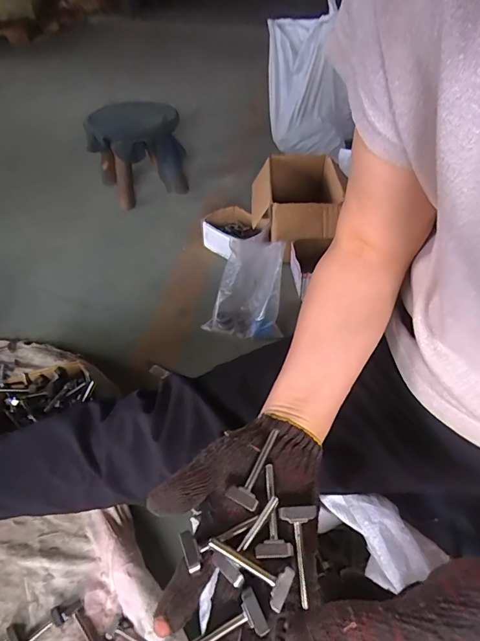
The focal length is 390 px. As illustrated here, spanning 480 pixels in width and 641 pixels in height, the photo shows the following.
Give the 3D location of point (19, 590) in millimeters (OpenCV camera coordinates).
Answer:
(-291, 355, 510)

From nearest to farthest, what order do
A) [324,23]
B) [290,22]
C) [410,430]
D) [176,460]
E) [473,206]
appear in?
[473,206] < [410,430] < [176,460] < [324,23] < [290,22]

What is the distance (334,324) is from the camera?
1.091ft

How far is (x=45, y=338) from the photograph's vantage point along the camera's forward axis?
81.3 cm

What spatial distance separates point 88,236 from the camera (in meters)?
1.04

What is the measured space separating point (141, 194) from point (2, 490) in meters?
0.99

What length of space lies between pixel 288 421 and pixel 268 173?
0.87 m

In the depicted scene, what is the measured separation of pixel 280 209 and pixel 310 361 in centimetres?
61.7

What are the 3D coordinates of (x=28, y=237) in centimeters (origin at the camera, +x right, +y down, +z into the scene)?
(-54.5, -21.3, 100.0)

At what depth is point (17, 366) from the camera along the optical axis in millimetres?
752

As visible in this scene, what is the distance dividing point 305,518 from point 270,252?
0.63 metres

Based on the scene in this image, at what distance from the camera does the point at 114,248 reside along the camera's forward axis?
42.35 inches

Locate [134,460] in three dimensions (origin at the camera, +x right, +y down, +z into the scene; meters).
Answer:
(-0.117, 0.155, 0.430)

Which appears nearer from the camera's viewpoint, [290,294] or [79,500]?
[79,500]

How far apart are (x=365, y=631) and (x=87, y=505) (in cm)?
38.0

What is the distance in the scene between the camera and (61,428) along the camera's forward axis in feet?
1.59

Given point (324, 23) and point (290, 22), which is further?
point (290, 22)

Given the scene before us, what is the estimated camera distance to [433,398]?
32.0 centimetres

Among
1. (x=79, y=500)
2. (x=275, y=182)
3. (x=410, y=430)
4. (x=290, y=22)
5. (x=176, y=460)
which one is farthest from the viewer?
(x=290, y=22)

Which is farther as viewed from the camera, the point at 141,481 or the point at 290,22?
the point at 290,22

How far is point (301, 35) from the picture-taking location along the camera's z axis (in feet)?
4.32

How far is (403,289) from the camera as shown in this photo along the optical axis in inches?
14.30

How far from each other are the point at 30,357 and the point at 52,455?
1.183 feet
